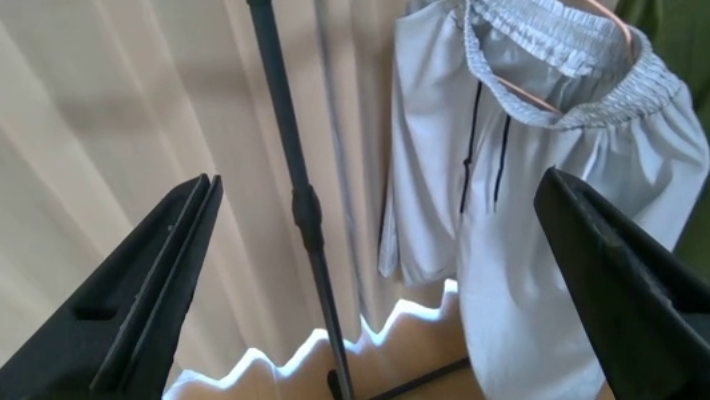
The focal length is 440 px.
I want to know how far the spot at (486, 300) is from the camera. Use centimetres.
66.7 cm
Looking at this photo, what's the depth of the spot at (520, 40) in centimetres?
45.9 cm
Work out how far the spot at (441, 8) is from the camera's viewpoint. Use centimetres.
52.4 cm
What is the direct line distance between the spot at (123, 267) and the spot at (466, 383) in centimetres?
119.2 cm
Give me the depth of the spot at (466, 383). Use centimetres.
114.7 cm
Estimate depth: the spot at (650, 139). Use centimetres.
35.8 cm
